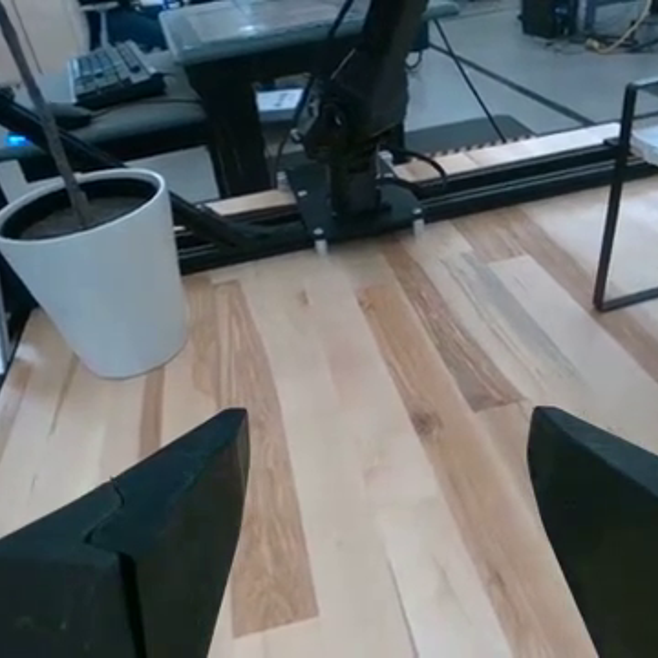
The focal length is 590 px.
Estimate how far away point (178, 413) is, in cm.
45.7
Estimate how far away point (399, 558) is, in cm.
33.2
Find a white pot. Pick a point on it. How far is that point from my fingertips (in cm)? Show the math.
Where the fingertips would meet: pixel (390, 430), depth: about 10.9 cm
White pot: pixel (99, 275), depth: about 43.7 cm
Forward = object depth - fingertip depth = 43.7 - 10.9 = 32.8 cm
Right of the fingertips: about -18.5 cm
Down from the fingertips: about -6.0 cm
Straight-line distance = sqrt(forward^2 + right^2 + down^2) = sqrt(32.8^2 + (-18.5)^2 + (-6.0)^2) = 38.1 cm
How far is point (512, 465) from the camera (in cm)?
37.5
